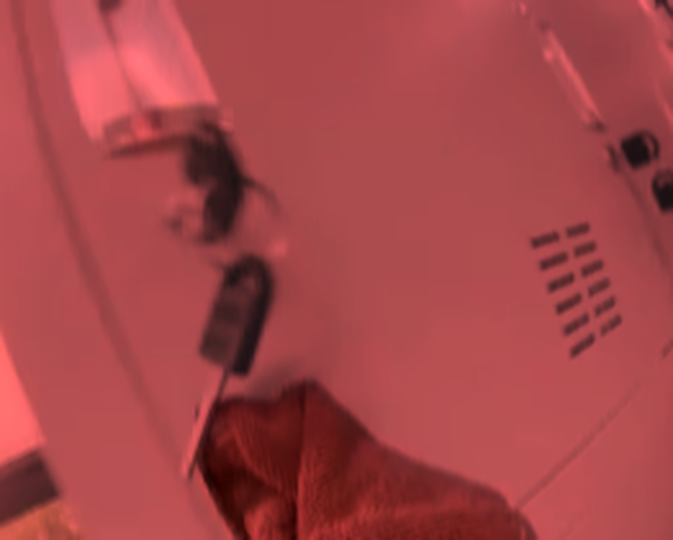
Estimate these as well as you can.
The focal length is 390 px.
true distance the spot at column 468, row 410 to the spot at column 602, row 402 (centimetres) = 10.5
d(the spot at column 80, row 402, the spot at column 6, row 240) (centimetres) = 5.2
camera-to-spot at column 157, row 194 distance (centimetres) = 11.5
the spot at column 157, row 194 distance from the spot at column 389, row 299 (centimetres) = 8.3
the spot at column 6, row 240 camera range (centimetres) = 9.2
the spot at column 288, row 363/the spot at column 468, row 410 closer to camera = spot at column 288, row 363
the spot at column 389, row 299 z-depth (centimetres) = 13.9
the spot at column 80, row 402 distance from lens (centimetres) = 8.6
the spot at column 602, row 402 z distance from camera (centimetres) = 18.3
